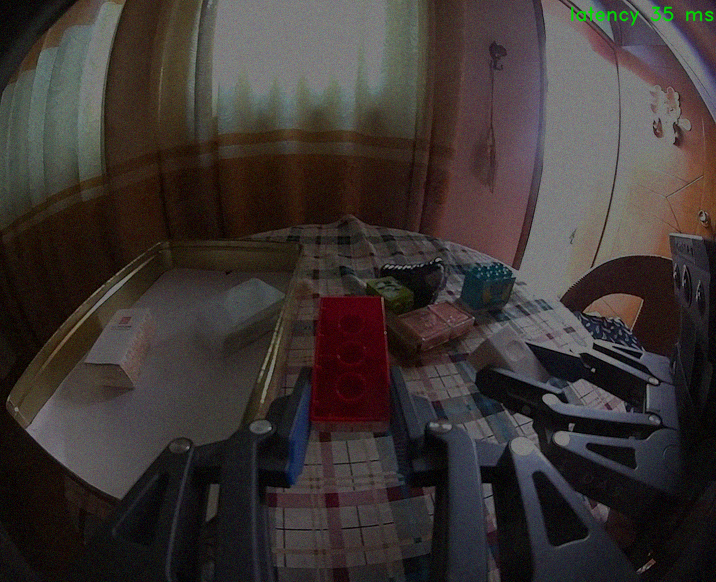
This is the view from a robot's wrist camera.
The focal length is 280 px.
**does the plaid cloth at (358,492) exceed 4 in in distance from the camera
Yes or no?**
Yes

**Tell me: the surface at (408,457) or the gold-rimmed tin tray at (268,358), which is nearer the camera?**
The surface at (408,457), it seems.

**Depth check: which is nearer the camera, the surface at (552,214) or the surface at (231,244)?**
The surface at (231,244) is in front.

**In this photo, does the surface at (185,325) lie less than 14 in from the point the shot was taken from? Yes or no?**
Yes

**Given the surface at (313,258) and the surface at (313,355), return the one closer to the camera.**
It looks like the surface at (313,355) is nearer.

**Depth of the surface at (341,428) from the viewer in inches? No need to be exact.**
4 in, roughly.

